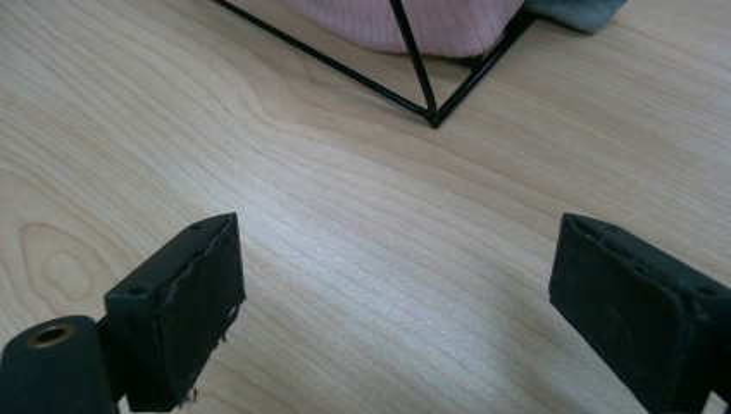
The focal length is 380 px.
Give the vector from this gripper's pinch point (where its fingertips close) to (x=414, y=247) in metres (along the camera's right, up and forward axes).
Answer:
(0.008, -0.007, 0.015)

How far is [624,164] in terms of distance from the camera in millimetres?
135

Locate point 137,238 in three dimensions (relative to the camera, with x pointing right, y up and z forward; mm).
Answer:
(-84, -12, 138)

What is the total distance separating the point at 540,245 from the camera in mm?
124

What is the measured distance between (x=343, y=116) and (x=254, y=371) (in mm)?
100

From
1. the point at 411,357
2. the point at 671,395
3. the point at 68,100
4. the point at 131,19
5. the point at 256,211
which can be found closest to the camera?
the point at 671,395

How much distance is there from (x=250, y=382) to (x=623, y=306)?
0.327ft

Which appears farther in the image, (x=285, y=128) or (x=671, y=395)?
(x=285, y=128)

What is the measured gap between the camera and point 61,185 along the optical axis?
5.97 inches

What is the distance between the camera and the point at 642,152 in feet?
0.447

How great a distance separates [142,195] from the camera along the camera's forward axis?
0.146m

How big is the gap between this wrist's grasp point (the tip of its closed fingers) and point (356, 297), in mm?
27

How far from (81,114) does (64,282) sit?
81 mm

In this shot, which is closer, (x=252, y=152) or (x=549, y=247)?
(x=549, y=247)

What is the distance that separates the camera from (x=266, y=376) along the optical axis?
0.113m

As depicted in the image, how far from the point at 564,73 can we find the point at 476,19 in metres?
0.048

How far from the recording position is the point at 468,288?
120 mm

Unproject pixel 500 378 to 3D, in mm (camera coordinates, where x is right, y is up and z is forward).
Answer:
(39, -50, 108)

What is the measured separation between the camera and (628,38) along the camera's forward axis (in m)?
0.162

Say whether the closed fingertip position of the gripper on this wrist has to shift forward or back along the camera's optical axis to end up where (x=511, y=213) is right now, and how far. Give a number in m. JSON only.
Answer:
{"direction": "forward", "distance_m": 0.018}

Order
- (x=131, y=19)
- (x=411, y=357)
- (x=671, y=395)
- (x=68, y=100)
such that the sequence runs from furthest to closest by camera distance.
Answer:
(x=131, y=19), (x=68, y=100), (x=411, y=357), (x=671, y=395)

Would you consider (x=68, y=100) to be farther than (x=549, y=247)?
Yes

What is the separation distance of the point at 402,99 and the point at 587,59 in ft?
0.268

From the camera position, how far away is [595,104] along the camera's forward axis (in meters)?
0.148

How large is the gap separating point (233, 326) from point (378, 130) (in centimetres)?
9.0

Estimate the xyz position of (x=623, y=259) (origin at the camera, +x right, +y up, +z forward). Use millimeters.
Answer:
(49, -10, 71)

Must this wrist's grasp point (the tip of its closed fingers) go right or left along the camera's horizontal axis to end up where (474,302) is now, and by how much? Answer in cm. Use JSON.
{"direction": "right", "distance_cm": 2.6}
